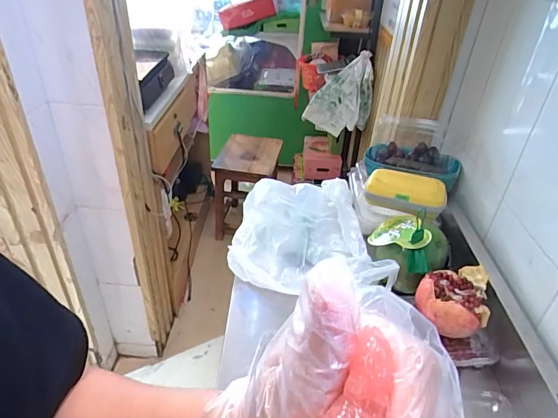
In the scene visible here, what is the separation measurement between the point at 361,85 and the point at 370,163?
948 mm

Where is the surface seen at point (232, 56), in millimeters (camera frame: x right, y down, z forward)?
(-269, -890, 2345)

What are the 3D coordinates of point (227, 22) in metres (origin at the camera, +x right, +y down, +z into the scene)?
(-0.304, -1.103, 2.376)

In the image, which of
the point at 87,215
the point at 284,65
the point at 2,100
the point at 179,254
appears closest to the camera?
the point at 2,100

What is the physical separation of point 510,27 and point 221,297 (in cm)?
165.5

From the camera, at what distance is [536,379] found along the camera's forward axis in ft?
1.91

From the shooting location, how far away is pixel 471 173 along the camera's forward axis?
2.778 feet

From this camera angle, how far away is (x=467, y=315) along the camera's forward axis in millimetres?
564

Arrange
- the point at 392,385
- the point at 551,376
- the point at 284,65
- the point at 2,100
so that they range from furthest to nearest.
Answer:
the point at 284,65
the point at 2,100
the point at 551,376
the point at 392,385

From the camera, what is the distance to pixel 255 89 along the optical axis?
2332 mm

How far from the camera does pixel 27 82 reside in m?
0.94

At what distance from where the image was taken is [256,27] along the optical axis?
2196 millimetres

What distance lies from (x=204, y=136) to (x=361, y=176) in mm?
1469

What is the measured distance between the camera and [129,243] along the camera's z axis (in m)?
1.20

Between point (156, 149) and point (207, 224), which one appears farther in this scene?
point (207, 224)

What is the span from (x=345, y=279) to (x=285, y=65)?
2378mm

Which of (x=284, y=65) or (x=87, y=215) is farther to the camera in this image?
(x=284, y=65)

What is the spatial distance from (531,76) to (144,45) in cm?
125.3

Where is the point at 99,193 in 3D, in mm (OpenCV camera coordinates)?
(-495, -42, 1105)

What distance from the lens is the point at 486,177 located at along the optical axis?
0.82 m

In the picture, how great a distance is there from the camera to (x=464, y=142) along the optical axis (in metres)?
0.86

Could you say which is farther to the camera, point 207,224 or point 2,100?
point 207,224

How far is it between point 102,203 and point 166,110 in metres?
0.39
